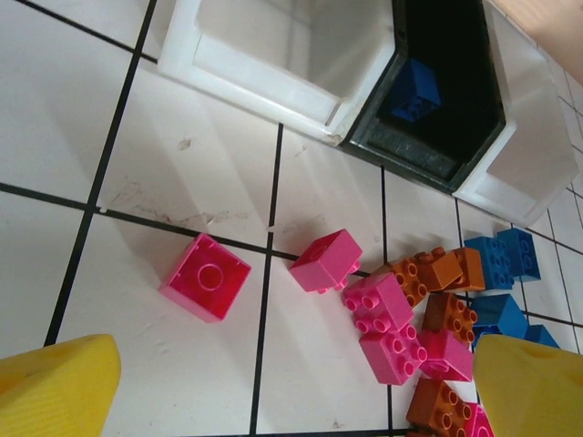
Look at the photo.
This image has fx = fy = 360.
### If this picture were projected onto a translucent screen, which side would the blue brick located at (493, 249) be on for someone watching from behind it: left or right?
left

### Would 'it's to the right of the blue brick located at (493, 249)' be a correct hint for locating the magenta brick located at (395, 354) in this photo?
no

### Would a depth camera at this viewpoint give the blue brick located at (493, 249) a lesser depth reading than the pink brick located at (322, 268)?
no

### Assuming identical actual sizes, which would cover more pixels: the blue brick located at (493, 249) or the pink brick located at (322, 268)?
the pink brick

